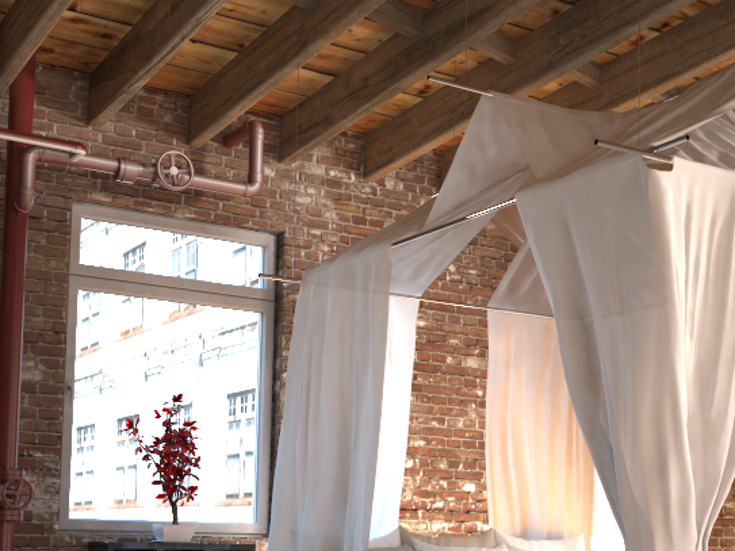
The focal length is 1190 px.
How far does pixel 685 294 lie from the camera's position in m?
3.82

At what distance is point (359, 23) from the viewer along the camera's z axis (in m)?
6.16

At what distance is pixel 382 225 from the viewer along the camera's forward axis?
7528 millimetres

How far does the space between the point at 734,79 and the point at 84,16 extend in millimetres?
3151

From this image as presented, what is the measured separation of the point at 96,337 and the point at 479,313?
2576 mm

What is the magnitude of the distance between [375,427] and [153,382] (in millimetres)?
2175

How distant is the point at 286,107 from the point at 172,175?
1.07 metres

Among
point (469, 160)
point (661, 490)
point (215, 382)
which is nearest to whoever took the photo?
point (661, 490)

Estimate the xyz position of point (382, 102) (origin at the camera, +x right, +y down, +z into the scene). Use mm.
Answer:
(68, -885, 6392)

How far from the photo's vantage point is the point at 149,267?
266 inches

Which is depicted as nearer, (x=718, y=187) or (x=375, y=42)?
(x=718, y=187)

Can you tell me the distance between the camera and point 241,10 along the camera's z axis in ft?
19.7

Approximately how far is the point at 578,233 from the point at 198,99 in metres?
3.37

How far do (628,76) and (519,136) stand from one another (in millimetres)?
2072

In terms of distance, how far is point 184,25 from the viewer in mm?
5544

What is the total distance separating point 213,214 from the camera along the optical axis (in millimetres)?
6923

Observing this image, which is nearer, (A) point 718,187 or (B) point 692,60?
(A) point 718,187

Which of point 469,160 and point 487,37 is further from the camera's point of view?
point 487,37

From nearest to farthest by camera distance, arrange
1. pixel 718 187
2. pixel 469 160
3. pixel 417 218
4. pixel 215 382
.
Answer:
pixel 718 187 < pixel 469 160 < pixel 417 218 < pixel 215 382

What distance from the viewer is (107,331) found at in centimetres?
654

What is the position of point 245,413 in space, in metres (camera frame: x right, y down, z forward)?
(-0.71, 0.80, 6.90)

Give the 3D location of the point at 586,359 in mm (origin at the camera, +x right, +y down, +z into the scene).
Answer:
(731, 282, 4006)

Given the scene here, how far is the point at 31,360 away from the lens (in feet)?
20.3
